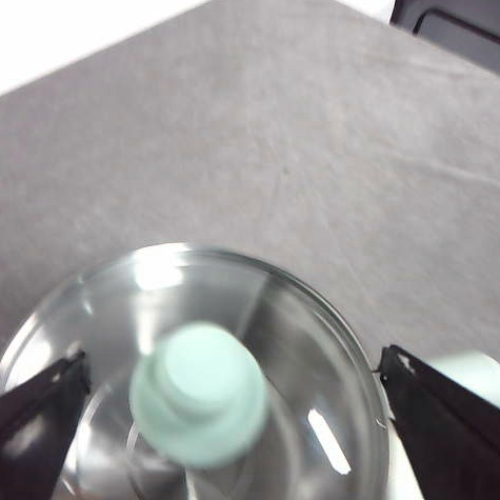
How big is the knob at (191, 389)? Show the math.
Actual size ≈ 5.0 cm
Opposite edges: (153, 351), (250, 448)
Size in the image = √((250 - 153)² + (448 - 351)²) = 137 px
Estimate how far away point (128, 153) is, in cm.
48.5
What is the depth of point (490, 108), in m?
0.610
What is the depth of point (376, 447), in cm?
18.9
